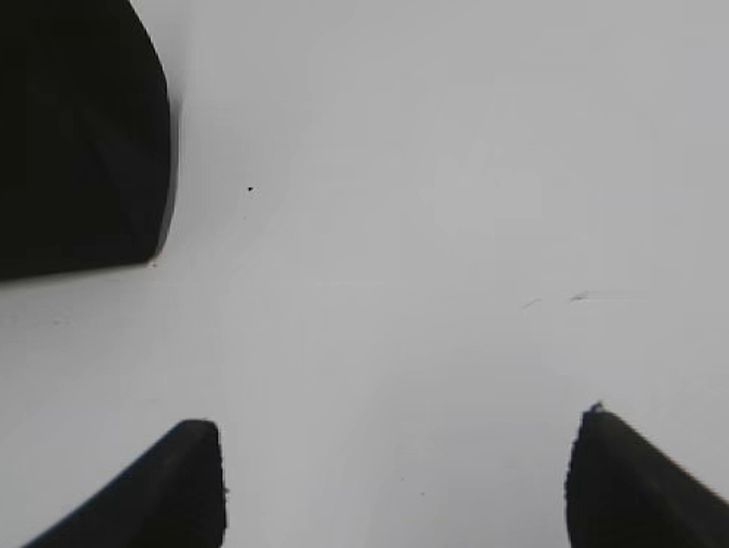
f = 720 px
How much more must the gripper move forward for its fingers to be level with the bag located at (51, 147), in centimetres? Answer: Roughly 27.1 centimetres
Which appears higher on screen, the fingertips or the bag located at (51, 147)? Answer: The bag located at (51, 147)
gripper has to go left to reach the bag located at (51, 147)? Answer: Yes
